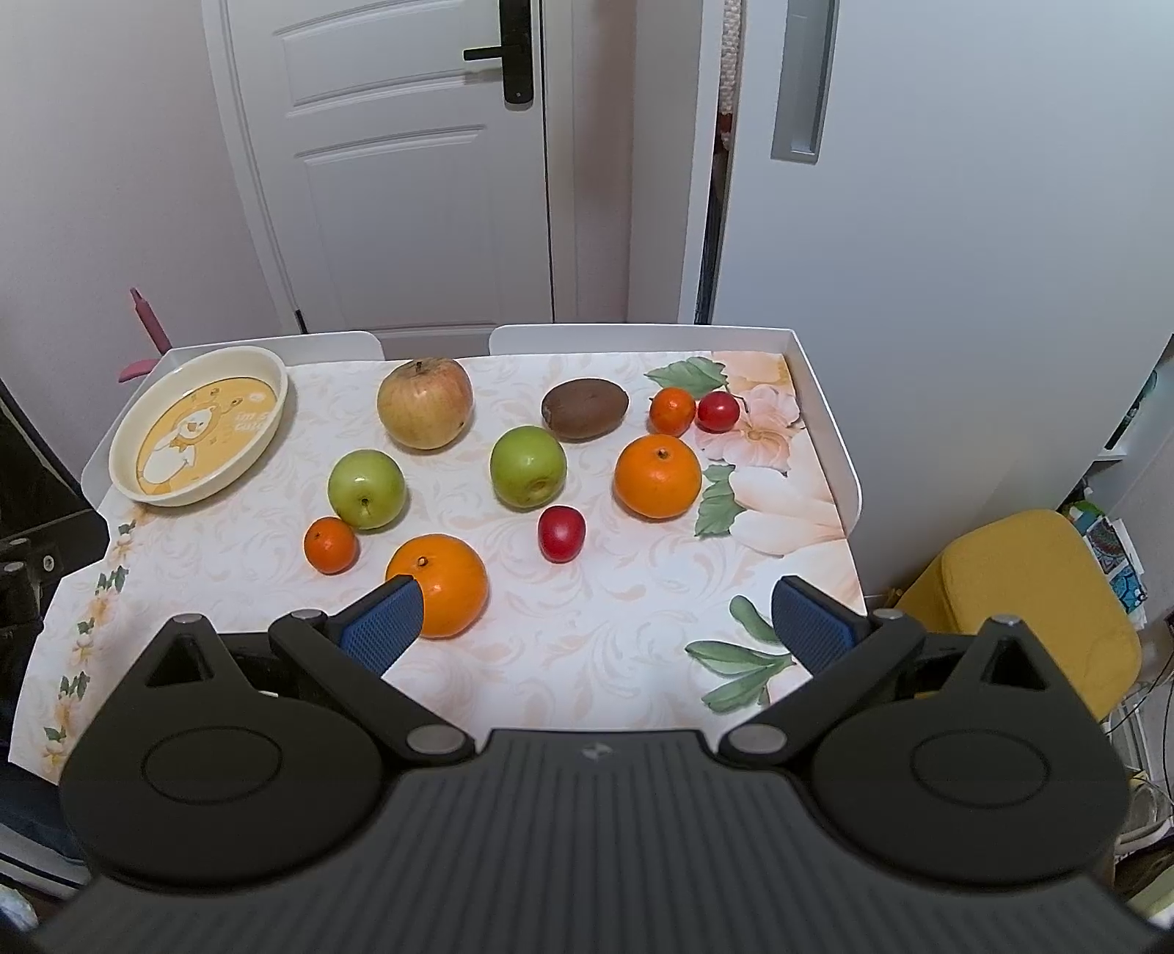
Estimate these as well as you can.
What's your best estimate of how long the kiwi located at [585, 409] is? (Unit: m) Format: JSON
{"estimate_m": 0.07}
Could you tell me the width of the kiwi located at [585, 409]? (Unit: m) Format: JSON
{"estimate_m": 0.05}
